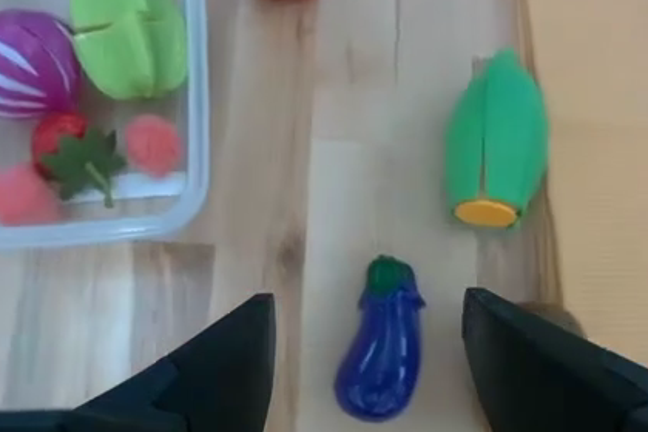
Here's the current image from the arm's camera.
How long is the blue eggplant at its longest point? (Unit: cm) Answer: Maybe 7.1 centimetres.
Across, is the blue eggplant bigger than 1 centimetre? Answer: yes
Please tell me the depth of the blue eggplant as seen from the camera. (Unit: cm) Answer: Maybe 20.9 centimetres.
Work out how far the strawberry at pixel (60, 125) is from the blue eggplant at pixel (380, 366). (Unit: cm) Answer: The distance is about 17.2 centimetres.
